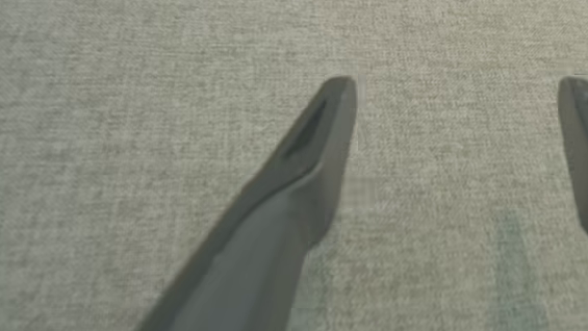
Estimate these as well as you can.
Q: How far is the surface at <292, 99> from me, looking through this camera, in centimeters? Roughly is fine. Answer in a sentence.
A: The surface at <292, 99> sits 14cm from the camera.
Q: What's the length of the vector from the surface at <530, 278> to the surface at <467, 325>, in centimeters? Roughly is fine. Answer in a sentence.
A: In the real scene, the surface at <530, 278> and the surface at <467, 325> are separated by 2cm, point to point.
Q: The surface at <467, 325> — depth, in centimeters? Roughly is fine. Answer in a sentence.
A: Along the camera's viewing axis, the surface at <467, 325> is 12cm out.
Q: Tell me which of the surface at <481, 258> and the surface at <399, 83> is more distant from the lens. Answer in a sentence.
A: Measured from the camera, the farther of the surface at <481, 258> and the surface at <399, 83> is the surface at <399, 83>.
Q: In three-dimensional space, how far apart are the surface at <481, 258> and the surface at <399, 83>, in centimeters? Roughly is fine. Answer in a sentence.
A: The surface at <399, 83> lies at a distance from the surface at <481, 258> of about 5cm.
